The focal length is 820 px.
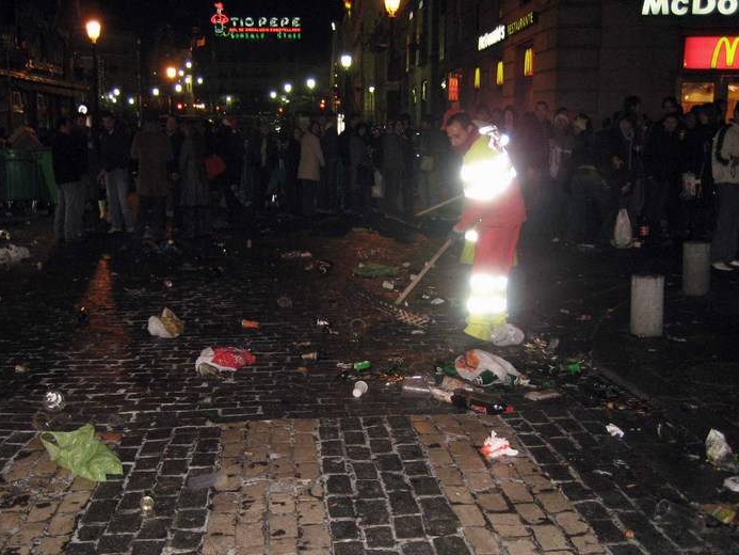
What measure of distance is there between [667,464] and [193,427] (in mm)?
2920

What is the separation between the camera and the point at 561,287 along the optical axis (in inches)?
374

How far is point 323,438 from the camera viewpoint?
510cm

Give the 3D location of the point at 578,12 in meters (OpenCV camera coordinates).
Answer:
(4.54, -5.76, 17.70)

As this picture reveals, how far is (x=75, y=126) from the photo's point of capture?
13.4m

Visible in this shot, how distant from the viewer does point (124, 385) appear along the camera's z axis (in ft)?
20.2

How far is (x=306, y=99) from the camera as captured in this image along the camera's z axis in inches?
3026

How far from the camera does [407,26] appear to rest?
42.2 m

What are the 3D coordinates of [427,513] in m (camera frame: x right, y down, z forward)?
(0.29, 1.19, 4.12)

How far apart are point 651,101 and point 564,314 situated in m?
11.7

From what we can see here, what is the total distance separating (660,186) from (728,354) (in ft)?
22.8

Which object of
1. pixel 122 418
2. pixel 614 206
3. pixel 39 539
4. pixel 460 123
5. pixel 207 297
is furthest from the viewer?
pixel 614 206

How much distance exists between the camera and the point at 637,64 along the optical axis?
18.0 metres

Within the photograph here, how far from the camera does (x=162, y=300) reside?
917 cm

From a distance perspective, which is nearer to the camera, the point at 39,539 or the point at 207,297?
the point at 39,539

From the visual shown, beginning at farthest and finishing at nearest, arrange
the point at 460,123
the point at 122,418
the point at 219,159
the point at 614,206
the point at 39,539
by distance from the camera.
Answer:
1. the point at 219,159
2. the point at 614,206
3. the point at 460,123
4. the point at 122,418
5. the point at 39,539

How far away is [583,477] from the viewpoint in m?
4.53

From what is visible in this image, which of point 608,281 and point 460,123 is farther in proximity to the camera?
point 608,281

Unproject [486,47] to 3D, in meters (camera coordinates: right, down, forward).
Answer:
(3.53, -6.92, 24.57)

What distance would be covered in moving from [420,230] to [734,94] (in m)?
9.05

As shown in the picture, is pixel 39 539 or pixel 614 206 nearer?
pixel 39 539

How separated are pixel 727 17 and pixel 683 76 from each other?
1.58 m

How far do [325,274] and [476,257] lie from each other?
3.67 m
